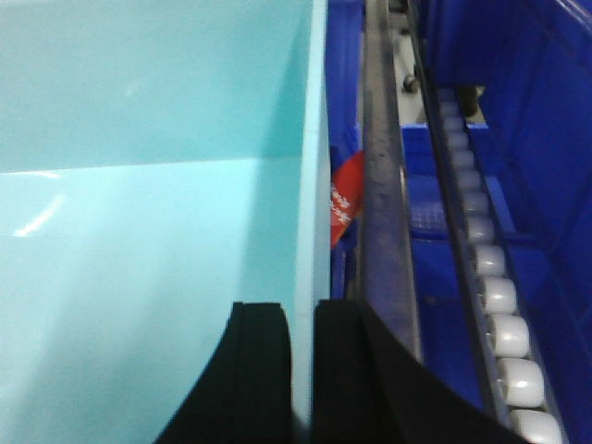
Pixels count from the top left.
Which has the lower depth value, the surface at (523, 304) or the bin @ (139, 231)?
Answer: bin @ (139, 231)
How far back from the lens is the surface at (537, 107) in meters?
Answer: 0.418
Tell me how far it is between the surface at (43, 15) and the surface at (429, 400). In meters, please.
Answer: 0.258
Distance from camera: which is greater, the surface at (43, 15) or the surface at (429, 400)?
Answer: surface at (43, 15)
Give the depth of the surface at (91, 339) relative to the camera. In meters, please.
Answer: 0.215
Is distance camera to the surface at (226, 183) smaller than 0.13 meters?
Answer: no
